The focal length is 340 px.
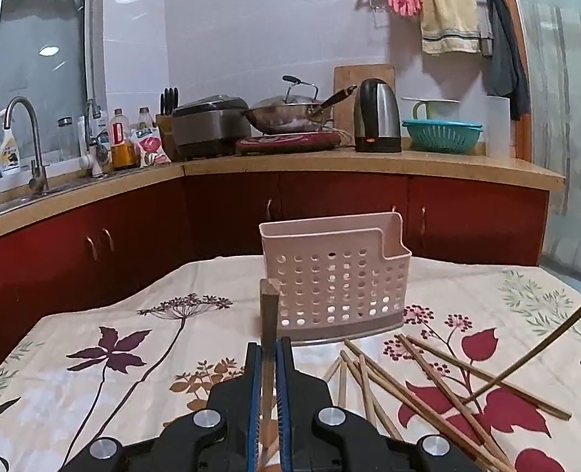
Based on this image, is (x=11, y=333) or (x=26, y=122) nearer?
(x=11, y=333)

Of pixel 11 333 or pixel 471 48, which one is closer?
pixel 11 333

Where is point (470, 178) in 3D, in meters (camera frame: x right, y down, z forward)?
(0.430, -0.146, 0.708)

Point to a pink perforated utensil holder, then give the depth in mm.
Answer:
[335,278], 389 mm

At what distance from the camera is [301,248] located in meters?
0.37

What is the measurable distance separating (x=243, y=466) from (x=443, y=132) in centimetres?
110.4

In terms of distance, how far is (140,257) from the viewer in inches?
36.51

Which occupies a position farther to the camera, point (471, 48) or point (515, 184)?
point (471, 48)

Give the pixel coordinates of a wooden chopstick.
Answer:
[268,305]

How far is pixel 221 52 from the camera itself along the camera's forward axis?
149.2 cm

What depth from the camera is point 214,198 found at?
1.07 m

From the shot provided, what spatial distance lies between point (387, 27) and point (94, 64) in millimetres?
1362

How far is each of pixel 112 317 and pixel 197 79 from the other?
58.70 inches

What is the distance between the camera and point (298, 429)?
0.219ft

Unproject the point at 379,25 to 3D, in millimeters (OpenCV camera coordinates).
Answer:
(383, -886, 1163)

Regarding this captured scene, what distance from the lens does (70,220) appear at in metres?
0.70

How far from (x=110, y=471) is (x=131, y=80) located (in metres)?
1.80

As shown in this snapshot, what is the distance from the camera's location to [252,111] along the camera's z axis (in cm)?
111.8

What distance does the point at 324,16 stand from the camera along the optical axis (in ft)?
4.08
